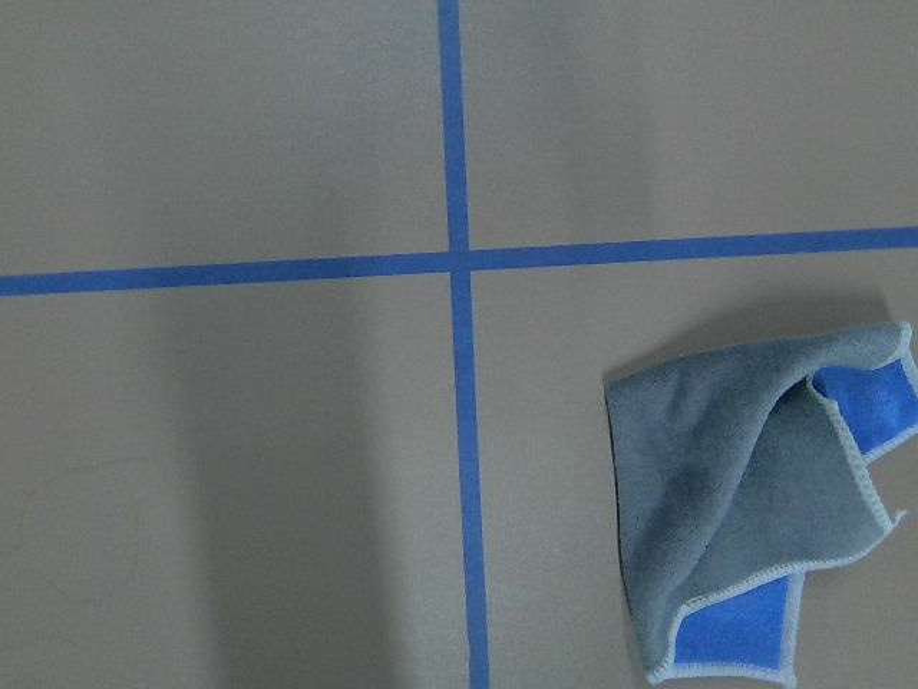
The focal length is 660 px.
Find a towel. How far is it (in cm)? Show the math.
Position in the image: (743, 444)
Edge pixels: (619, 523), (880, 501)
Span in the image = sqrt((880 - 619)^2 + (523 - 501)^2) = 262 px
Physical span: about 11.5 cm
Distance from the camera = focal length * physical span / span in the image = 660 * 11.5 / 262 = 29.0 cm
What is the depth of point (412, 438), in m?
0.333
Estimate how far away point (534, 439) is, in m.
0.334
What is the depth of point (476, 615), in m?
0.340
